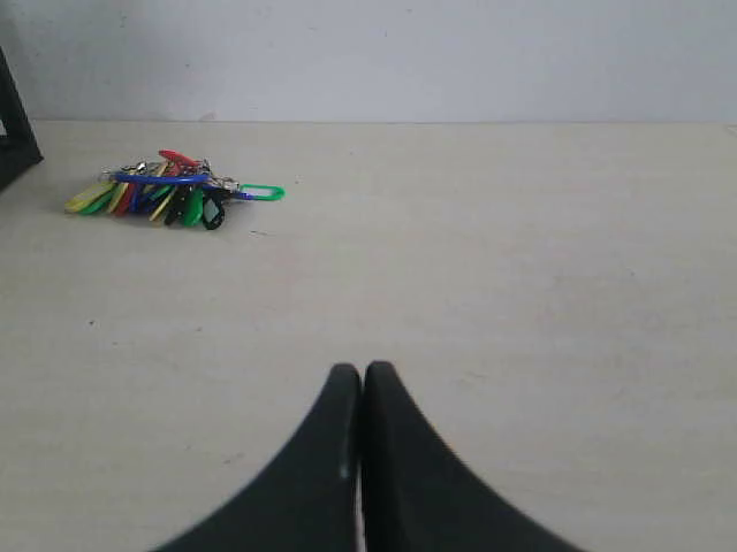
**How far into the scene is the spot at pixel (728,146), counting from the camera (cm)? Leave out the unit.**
60.8

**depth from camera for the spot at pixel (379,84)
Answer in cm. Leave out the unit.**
65.7

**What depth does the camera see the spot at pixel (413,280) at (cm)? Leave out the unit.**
42.9

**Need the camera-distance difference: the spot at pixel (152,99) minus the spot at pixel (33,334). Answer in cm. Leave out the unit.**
30.0

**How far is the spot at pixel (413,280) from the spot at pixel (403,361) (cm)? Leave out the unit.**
8.6

